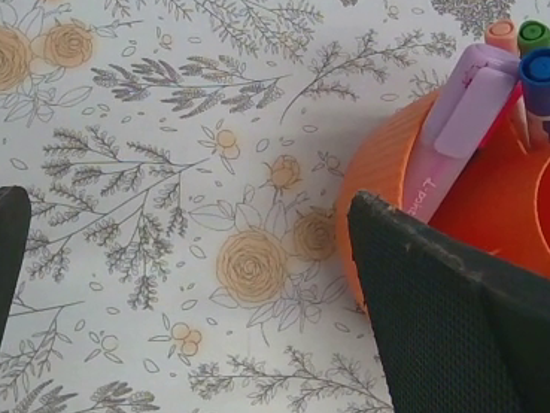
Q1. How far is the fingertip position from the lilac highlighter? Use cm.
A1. Approx. 13.7cm

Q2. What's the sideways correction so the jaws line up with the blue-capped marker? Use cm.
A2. Right 12.8cm

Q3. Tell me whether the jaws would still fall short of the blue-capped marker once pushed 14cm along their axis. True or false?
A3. False

